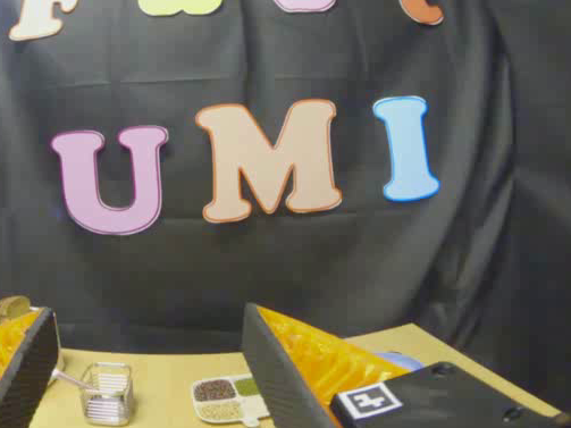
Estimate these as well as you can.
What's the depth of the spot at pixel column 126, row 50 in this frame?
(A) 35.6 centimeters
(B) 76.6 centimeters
B
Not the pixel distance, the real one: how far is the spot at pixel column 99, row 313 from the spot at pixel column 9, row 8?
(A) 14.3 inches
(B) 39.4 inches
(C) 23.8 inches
B
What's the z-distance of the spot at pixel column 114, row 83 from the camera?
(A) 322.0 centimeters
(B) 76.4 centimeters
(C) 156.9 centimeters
B
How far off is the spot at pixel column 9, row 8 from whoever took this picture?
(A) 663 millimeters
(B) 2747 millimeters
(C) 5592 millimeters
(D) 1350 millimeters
A
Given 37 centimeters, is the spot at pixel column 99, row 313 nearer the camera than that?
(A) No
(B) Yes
A
